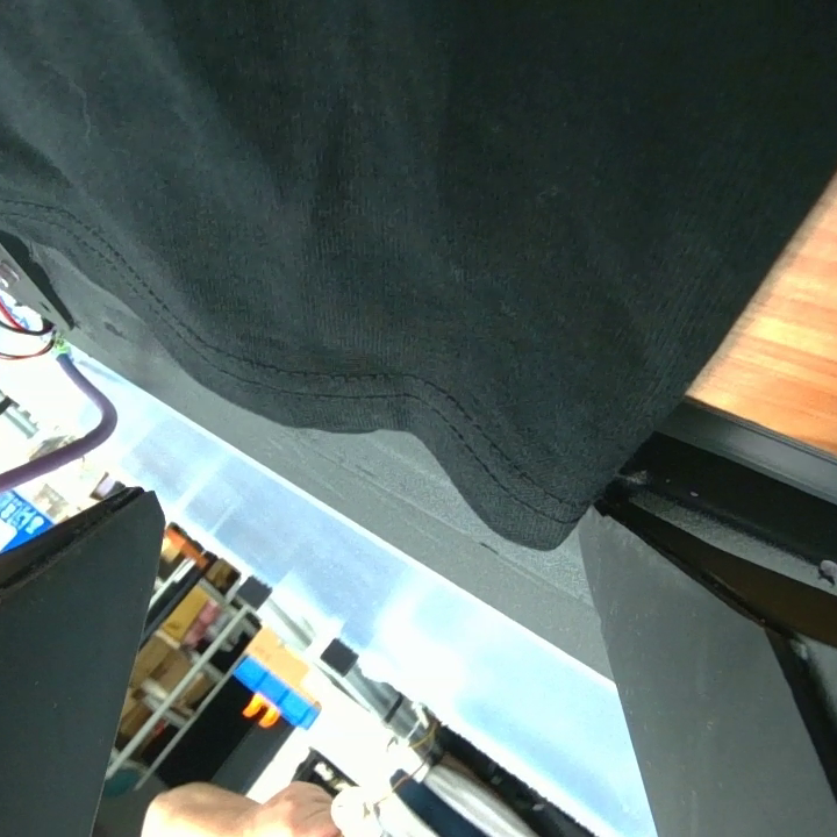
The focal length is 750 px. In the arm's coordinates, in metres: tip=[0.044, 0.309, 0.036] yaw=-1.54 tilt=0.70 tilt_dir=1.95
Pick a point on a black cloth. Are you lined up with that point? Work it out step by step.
Black cloth: at (431, 207)
Going straight down, the gripper lands at: (448, 407)
Error right in the image ≈ -0.002 m
Error up in the image ≈ 0.067 m
Image right, in the arm's axes = (cos(yaw), sin(yaw)) = (cos(-1.54), sin(-1.54)) = (0.031, -1.000)
Image up, in the arm's axes = (-sin(yaw), cos(yaw)) = (1.000, 0.031)
Move = error right * image right + error up * image up = -0.002 * (0.031, -1.000) + 0.067 * (1.000, 0.031) = (0.067, 0.004) m
Goal = tip + move = (0.044, 0.309) + (0.067, 0.004) = (0.111, 0.313) m
Length of the move = sqrt(0.067^2 + 0.004^2) = 0.067 m
Lined up (within 0.02 m)? 0.067 >= 0.02, so no
